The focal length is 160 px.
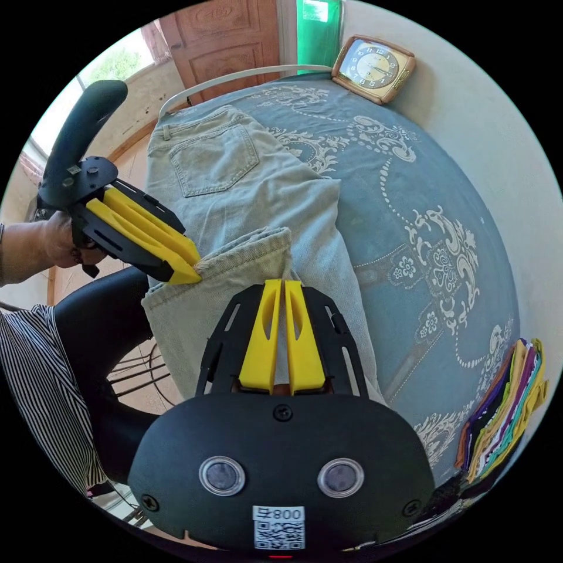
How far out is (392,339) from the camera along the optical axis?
25.6 centimetres

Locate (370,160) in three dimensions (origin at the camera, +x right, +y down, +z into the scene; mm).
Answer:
(234, -339, 326)

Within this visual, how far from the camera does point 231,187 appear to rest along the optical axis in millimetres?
292

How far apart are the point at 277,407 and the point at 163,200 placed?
1.366 ft

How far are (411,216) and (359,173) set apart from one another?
0.536 ft

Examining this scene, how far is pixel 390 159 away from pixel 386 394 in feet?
1.948

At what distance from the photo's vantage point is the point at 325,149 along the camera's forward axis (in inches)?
13.16

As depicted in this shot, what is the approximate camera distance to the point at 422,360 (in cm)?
24.3

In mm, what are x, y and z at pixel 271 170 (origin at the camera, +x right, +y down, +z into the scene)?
(-24, -238, 289)

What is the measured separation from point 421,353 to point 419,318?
0.243ft

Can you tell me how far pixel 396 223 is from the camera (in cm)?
29.4

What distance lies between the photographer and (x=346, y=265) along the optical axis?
0.243 metres

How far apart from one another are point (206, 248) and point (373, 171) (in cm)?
43.4

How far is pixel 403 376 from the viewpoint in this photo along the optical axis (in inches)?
9.46

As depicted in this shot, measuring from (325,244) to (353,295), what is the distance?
9.3 centimetres

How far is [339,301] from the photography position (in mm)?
234

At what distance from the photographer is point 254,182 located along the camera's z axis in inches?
11.33

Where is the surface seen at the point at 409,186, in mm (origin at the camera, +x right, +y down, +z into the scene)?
(337, -266, 310)
